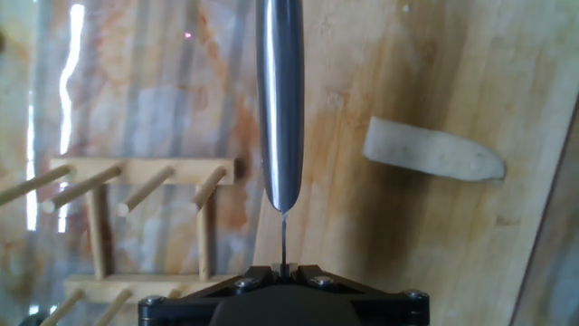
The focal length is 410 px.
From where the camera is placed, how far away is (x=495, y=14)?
12.39 inches

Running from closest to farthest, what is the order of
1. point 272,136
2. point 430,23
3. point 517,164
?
point 272,136 → point 430,23 → point 517,164

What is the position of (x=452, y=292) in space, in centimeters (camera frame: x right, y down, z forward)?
(14.1, 11.7, 36.2)

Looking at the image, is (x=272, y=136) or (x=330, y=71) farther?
(x=330, y=71)

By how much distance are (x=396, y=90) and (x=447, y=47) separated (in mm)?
50

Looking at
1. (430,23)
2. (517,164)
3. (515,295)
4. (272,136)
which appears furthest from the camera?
(515,295)

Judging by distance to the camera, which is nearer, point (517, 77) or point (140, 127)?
point (517, 77)

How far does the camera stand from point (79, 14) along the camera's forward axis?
1.094 feet

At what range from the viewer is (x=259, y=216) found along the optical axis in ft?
1.160

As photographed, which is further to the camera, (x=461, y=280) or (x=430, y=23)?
(x=461, y=280)

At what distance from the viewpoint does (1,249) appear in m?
0.376

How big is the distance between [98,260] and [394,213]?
26.9 cm

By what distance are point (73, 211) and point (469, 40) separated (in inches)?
14.36

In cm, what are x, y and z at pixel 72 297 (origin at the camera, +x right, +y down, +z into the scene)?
(-19.6, 12.3, 36.7)

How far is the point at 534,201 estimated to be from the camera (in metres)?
0.344

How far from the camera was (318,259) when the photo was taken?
357 millimetres

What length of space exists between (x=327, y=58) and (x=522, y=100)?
0.159m

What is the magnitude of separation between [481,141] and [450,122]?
30mm

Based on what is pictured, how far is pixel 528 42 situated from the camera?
318 millimetres

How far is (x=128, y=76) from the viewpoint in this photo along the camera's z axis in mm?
344

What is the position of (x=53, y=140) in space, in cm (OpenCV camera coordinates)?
(-20.6, -1.6, 35.5)

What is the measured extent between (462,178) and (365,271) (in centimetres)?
11.4

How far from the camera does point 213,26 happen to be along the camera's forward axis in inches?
13.18
